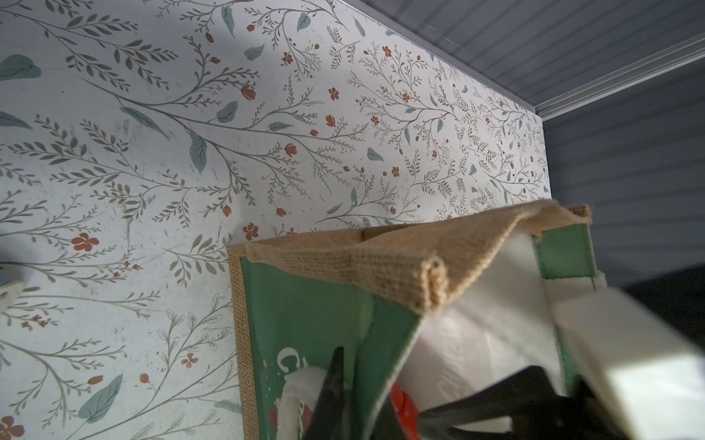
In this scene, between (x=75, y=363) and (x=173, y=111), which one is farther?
(x=173, y=111)

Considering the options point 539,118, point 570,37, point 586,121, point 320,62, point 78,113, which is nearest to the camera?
point 78,113

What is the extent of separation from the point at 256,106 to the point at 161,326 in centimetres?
23.6

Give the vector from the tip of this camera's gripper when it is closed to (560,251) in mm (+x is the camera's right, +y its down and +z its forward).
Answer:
(148, -29, 79)

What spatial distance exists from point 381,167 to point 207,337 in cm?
30.1

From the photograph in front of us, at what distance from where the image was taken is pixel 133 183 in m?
0.225

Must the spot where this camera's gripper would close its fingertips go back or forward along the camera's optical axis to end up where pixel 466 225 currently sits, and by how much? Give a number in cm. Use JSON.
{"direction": "back", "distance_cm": 2.1}

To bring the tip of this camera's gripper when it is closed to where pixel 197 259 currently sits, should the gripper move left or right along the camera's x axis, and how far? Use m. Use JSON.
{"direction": "left", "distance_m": 0.153}

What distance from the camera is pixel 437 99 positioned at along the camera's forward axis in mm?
481

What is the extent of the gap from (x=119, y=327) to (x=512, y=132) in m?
0.803

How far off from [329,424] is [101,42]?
1.114ft

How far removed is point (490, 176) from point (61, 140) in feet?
2.153

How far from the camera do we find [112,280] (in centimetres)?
21.1

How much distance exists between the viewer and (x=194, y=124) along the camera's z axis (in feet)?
0.840

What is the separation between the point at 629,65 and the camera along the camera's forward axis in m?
0.586

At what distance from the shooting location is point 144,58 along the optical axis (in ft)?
0.785

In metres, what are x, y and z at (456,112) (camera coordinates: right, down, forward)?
(0.220, -0.209, 0.512)

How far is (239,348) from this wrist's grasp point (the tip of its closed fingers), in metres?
0.209

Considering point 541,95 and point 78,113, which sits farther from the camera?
point 541,95

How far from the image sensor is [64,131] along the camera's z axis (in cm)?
20.5

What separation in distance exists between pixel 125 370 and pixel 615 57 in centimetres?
99.1

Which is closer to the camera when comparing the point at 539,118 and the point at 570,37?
the point at 570,37

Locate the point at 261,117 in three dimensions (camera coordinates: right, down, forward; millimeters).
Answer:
(-107, -114, 294)

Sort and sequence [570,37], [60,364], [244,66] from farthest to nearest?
[570,37] → [244,66] → [60,364]

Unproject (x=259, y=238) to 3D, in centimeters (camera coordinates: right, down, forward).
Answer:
(-10.4, 2.0, 27.9)

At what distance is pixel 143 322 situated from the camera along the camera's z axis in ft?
0.718

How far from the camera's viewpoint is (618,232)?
0.611m
